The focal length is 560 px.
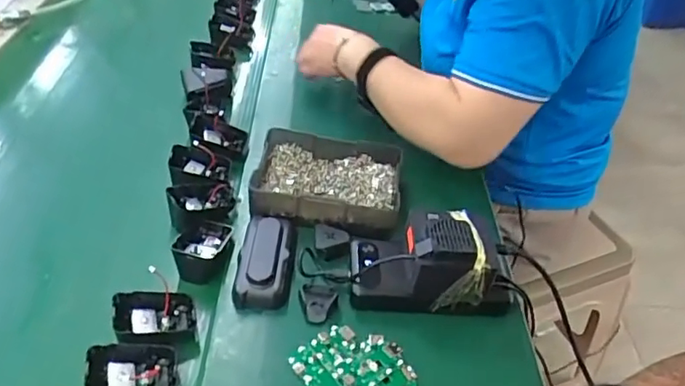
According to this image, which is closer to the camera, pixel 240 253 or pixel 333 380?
pixel 333 380

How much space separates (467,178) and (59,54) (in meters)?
0.62

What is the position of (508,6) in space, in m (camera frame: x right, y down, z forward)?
(0.179, -0.201, 0.605)

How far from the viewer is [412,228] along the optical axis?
0.53 metres

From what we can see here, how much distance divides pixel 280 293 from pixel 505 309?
217 mm

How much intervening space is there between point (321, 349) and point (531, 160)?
16.62 inches

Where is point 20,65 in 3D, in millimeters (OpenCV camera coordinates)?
(-485, -192, 847)

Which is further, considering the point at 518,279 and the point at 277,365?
the point at 518,279

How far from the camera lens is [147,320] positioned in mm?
497

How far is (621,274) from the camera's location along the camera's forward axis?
3.154 feet

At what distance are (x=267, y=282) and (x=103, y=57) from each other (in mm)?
557

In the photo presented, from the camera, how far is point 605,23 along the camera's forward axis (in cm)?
61.4

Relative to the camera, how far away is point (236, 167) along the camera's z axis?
2.250ft

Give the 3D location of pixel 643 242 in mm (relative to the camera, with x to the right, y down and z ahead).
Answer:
(913, 149, 1702)

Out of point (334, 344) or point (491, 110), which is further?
point (491, 110)

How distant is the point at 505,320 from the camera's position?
21.55 inches

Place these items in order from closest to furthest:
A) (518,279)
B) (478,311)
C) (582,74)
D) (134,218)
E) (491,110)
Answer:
1. (478,311)
2. (491,110)
3. (582,74)
4. (134,218)
5. (518,279)

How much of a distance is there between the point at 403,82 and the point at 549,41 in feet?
0.55

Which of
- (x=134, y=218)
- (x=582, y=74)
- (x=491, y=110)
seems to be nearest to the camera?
(x=491, y=110)

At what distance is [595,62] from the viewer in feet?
2.24

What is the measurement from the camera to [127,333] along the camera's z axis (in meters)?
0.47

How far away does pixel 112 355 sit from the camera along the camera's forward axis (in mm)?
455

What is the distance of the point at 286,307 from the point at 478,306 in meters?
0.18
